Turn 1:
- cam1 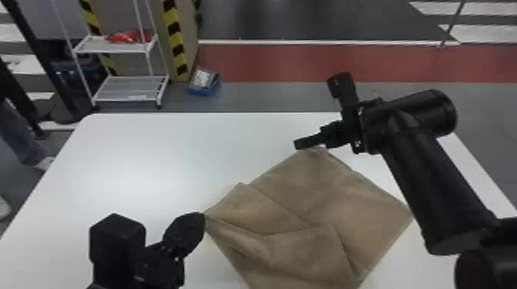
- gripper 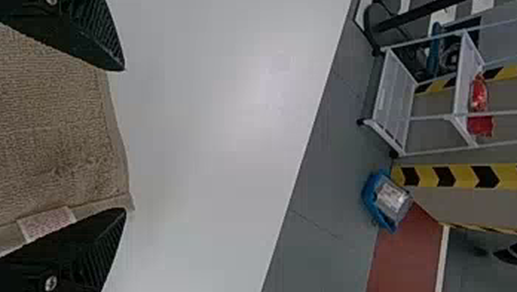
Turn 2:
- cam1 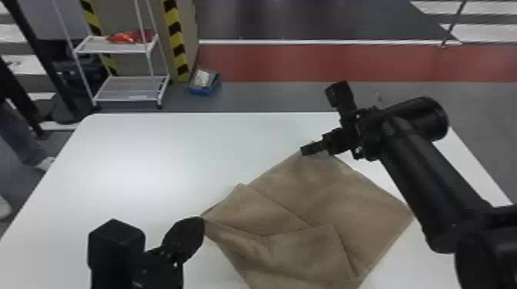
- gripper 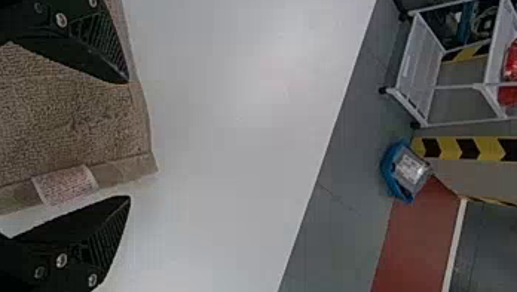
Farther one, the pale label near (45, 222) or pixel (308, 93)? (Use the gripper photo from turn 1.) Pixel (308, 93)
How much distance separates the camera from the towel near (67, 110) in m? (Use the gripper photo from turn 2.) 0.186 metres
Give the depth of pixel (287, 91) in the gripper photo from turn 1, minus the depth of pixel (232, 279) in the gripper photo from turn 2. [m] 0.094 metres
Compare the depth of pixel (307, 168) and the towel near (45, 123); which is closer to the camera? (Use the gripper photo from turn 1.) The towel near (45, 123)
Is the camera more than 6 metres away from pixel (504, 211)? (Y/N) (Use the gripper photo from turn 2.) N
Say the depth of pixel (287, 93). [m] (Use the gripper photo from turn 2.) 0.289 metres
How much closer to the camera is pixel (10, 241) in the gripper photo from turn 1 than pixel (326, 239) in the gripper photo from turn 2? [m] 1.355 metres
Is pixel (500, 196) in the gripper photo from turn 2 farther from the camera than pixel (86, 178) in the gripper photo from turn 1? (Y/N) Y
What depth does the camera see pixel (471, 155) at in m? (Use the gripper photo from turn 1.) 1.709 metres
